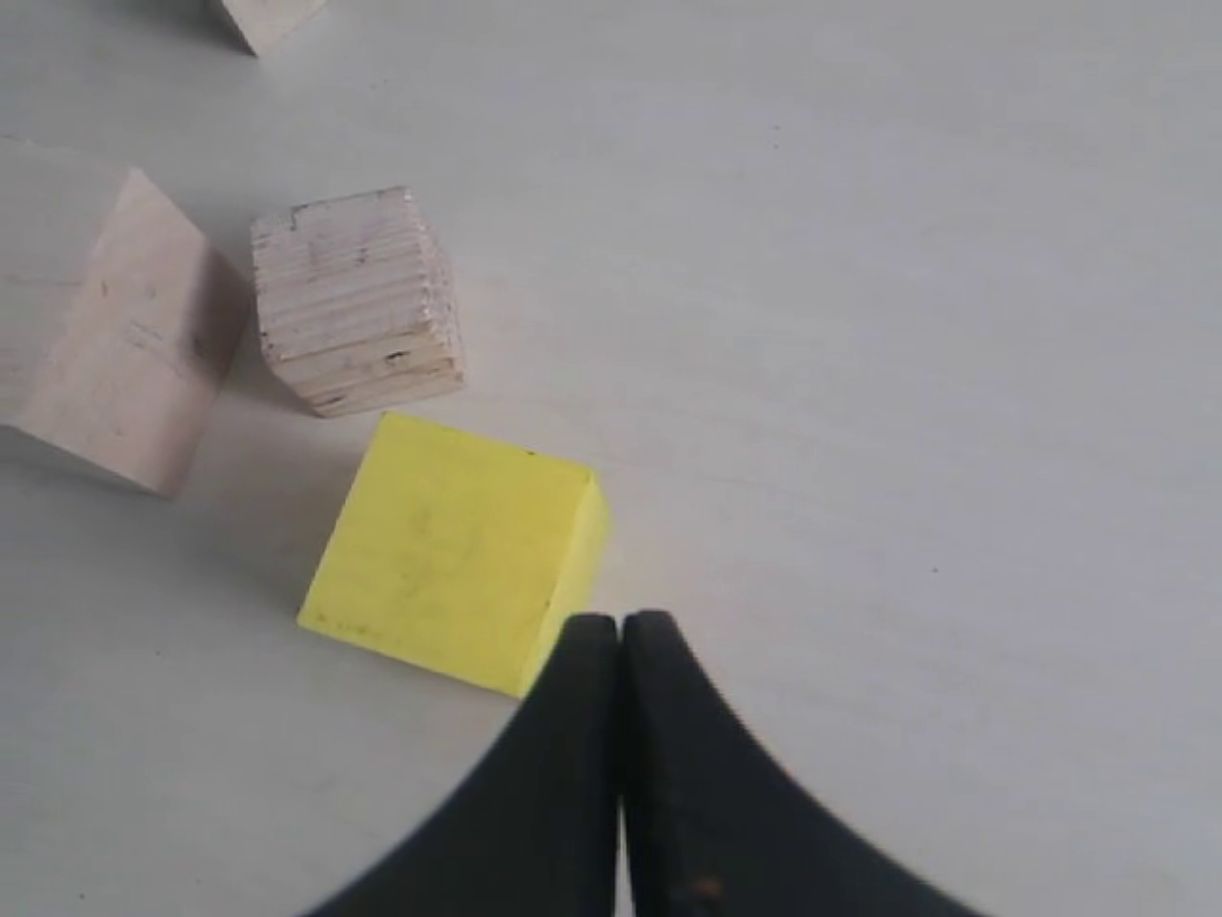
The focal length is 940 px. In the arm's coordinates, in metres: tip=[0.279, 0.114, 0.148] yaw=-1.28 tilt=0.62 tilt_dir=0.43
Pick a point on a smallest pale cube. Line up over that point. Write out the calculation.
Smallest pale cube: pixel (354, 285)
Spot straight below the gripper: (655, 672)
Error right in the picture ≈ -0.086 m
Error up in the picture ≈ 0.109 m
Picture right, in the arm's axes = (cos(yaw), sin(yaw)) = (cos(-1.28), sin(-1.28)) = (0.287, -0.958)
Picture up, in the arm's axes = (-sin(yaw), cos(yaw)) = (0.958, 0.287)
Move = error right × picture right + error up × picture up = -0.086 × (0.287, -0.958) + 0.109 × (0.958, 0.287) = (0.080, 0.114) m
New position = tip + move = (0.279, 0.114) + (0.080, 0.114) = (0.359, 0.228) m
Distance to move = √(0.080² + 0.114²) = 0.139 m
Lined up to begin with (within 0.02 m)? 0.139 ≥ 0.02, so no
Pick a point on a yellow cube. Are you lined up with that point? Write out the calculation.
Yellow cube: pixel (464, 549)
Spot straight below the gripper: (655, 672)
Error right in the picture ≈ -0.045 m
Error up in the picture ≈ 0.030 m
Picture right, in the arm's axes = (cos(yaw), sin(yaw)) = (cos(-1.28), sin(-1.28)) = (0.287, -0.958)
Picture up, in the arm's axes = (-sin(yaw), cos(yaw)) = (0.958, 0.287)
Move = error right × picture right + error up × picture up = -0.045 × (0.287, -0.958) + 0.030 × (0.958, 0.287) = (0.016, 0.052) m
New position = tip + move = (0.279, 0.114) + (0.016, 0.052) = (0.295, 0.166) m
Distance to move = √(0.016² + 0.052²) = 0.054 m
Lined up (within 0.02 m)? 0.054 ≥ 0.02, so no
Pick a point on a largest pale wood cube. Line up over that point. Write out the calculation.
Largest pale wood cube: pixel (125, 314)
Spot straight below the gripper: (655, 672)
Error right in the picture ≈ -0.147 m
Error up in the picture ≈ 0.097 m
Picture right, in the arm's axes = (cos(yaw), sin(yaw)) = (cos(-1.28), sin(-1.28)) = (0.287, -0.958)
Picture up, in the arm's axes = (-sin(yaw), cos(yaw)) = (0.958, 0.287)
Move = error right × picture right + error up × picture up = -0.147 × (0.287, -0.958) + 0.097 × (0.958, 0.287) = (0.051, 0.169) m
New position = tip + move = (0.279, 0.114) + (0.051, 0.169) = (0.330, 0.283) m
Distance to move = √(0.051² + 0.169²) = 0.177 m
Lined up to begin with (within 0.02 m)? 0.177 ≥ 0.02, so no
